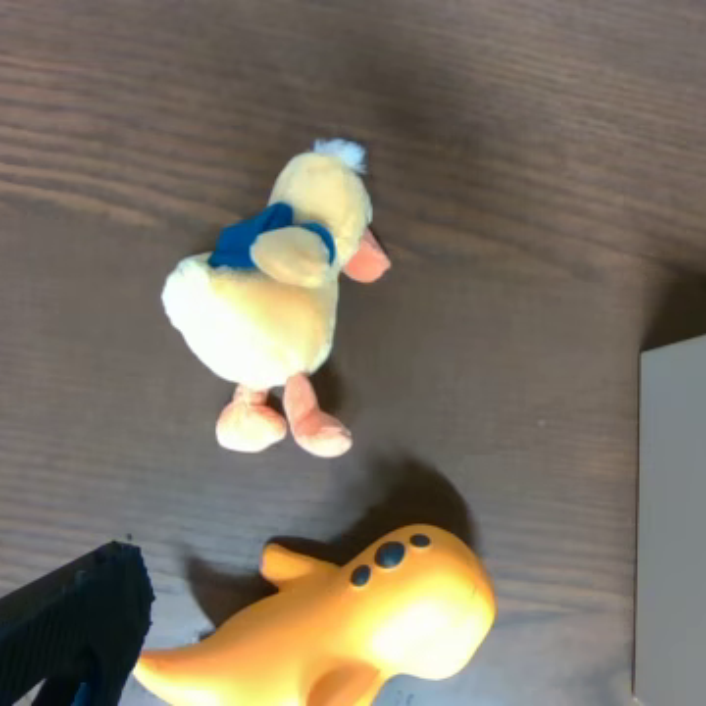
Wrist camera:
Query: Which is nearer to bumping into the top border of the picture: the yellow toy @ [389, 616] or the plush duck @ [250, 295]?
Result: the plush duck
Query: If the wrist camera were rolled a full turn about its viewing axis before the shot, which side of the yellow toy would the plush duck appear on, right or left?
Result: left
Query: If this photo is mirrored horizontally, which side of the yellow toy will the plush duck be on, right or left?
Result: right
